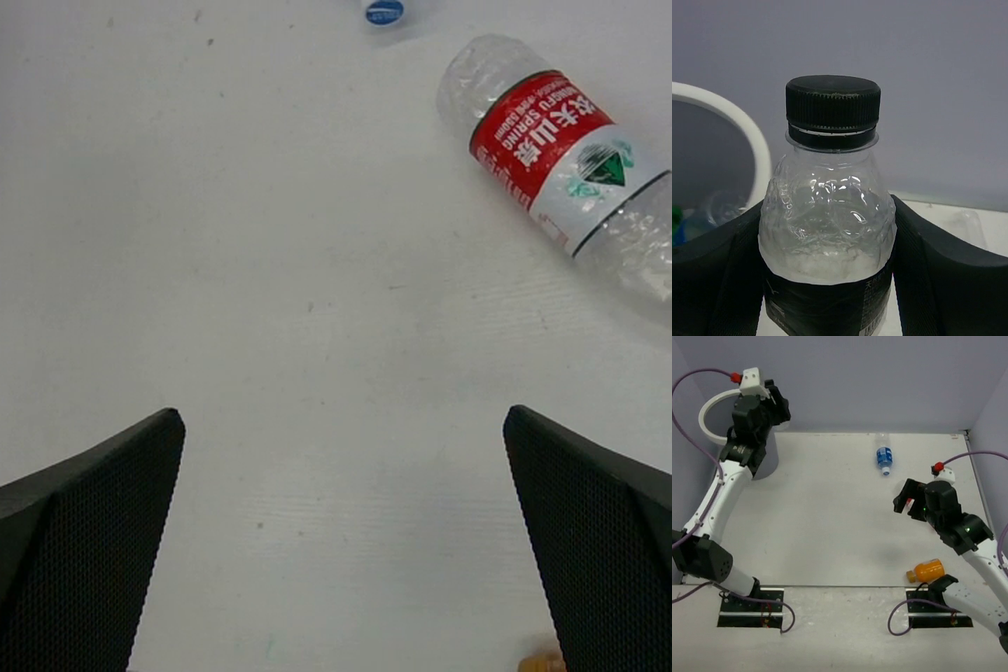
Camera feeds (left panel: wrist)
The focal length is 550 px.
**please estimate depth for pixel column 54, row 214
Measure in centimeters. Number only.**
48.7

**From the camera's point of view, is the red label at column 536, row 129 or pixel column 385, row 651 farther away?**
pixel column 385, row 651

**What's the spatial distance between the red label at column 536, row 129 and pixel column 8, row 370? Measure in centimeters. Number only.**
47.0

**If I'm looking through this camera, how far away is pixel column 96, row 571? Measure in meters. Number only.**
0.100

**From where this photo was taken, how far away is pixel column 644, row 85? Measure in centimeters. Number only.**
32.4

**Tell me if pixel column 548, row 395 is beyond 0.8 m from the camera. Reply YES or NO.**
NO

